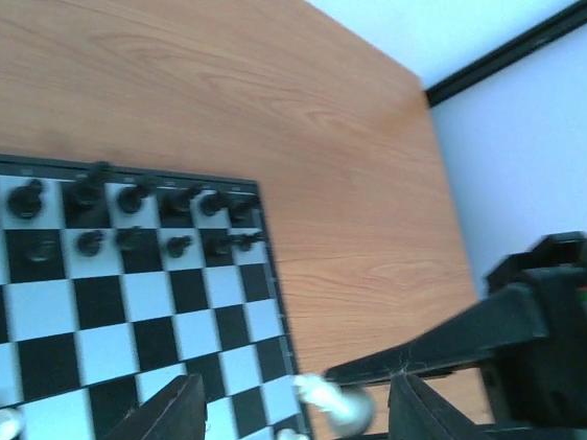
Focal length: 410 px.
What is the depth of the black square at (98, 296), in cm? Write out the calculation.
Real size ≈ 3.0 cm
Edge pixels: (95, 277), (103, 325)
Size in the image = √((103 − 95)² + (325 − 277)²) = 49 px
Distance = focal length × real size / size in the image = 410 × 3.0 / 49 = 25.1 cm
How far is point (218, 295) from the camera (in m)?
0.314
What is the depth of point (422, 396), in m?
0.079
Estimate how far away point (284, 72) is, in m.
0.478
